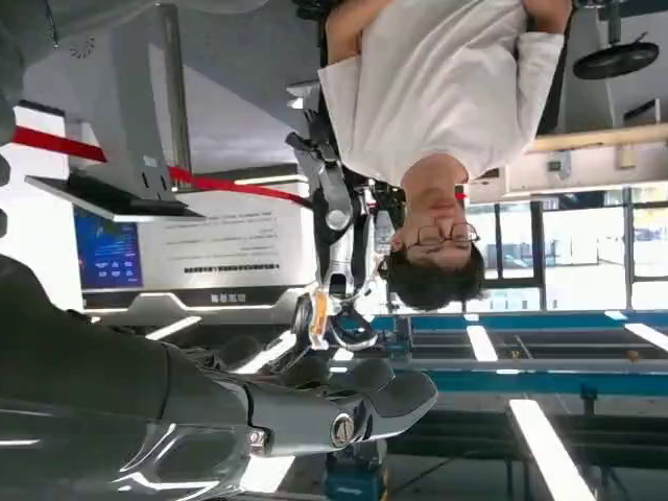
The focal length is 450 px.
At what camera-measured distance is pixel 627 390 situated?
372.0 centimetres

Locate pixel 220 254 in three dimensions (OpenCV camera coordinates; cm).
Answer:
(-173.4, 5.7, 682.4)

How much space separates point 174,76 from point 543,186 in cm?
206.1

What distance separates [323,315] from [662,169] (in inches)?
80.98

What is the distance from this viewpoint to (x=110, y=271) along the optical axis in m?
7.094

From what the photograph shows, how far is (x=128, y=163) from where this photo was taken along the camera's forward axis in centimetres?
127.6

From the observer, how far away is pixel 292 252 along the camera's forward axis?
6.631m

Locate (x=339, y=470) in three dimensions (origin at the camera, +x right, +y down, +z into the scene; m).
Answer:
(0.024, 1.025, 2.094)

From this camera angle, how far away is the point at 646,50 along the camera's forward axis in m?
2.007

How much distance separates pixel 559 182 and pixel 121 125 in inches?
92.01

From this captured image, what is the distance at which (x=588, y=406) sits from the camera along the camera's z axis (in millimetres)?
3807

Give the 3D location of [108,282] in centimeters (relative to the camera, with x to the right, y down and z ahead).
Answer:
(-365.0, 51.5, 709.5)

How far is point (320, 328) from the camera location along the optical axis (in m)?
2.087

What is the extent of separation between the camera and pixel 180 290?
693.1cm

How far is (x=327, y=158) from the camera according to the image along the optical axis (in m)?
1.830
